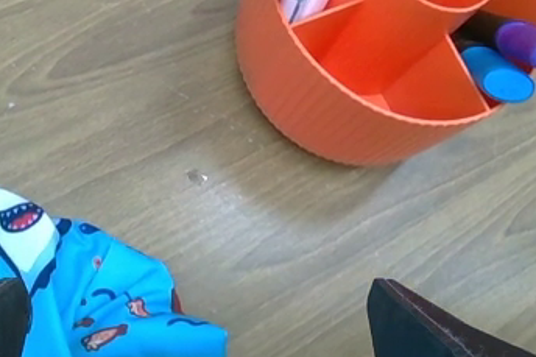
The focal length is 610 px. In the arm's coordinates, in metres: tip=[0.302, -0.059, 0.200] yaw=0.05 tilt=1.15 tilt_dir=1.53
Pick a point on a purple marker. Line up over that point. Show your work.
Purple marker: at (521, 41)
Where the gripper would land: (147, 334)
Gap right in the picture ≈ 0.160 m
Gap up in the picture ≈ 0.127 m
Picture right, in the arm's axes = (cos(yaw), sin(yaw)) = (cos(0.05), sin(0.05)) = (0.999, 0.050)
Picture up, in the arm's axes = (-sin(yaw), cos(yaw)) = (-0.050, 0.999)
Move = gap right × picture right + gap up × picture up = 0.160 × (0.999, 0.050) + 0.127 × (-0.050, 0.999) = (0.153, 0.135) m
Goal = tip + move = (0.302, -0.059) + (0.153, 0.135) = (0.455, 0.076) m
Length of the move = √(0.153² + 0.135²) = 0.204 m
Lined up before moving (within 0.02 m)? 0.204 ≥ 0.02, so no
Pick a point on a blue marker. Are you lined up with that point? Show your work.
Blue marker: at (496, 77)
Where the gripper would land: (147, 334)
Gap right in the picture ≈ 0.149 m
Gap up in the picture ≈ 0.112 m
Picture right, in the arm's axes = (cos(yaw), sin(yaw)) = (cos(0.05), sin(0.05)) = (0.999, 0.050)
Picture up, in the arm's axes = (-sin(yaw), cos(yaw)) = (-0.050, 0.999)
Move = gap right × picture right + gap up × picture up = 0.149 × (0.999, 0.050) + 0.112 × (-0.050, 0.999) = (0.143, 0.119) m
Goal = tip + move = (0.302, -0.059) + (0.143, 0.119) = (0.445, 0.060) m
Length of the move = √(0.143² + 0.119²) = 0.186 m
Lined up (within 0.02 m)? 0.186 ≥ 0.02, so no
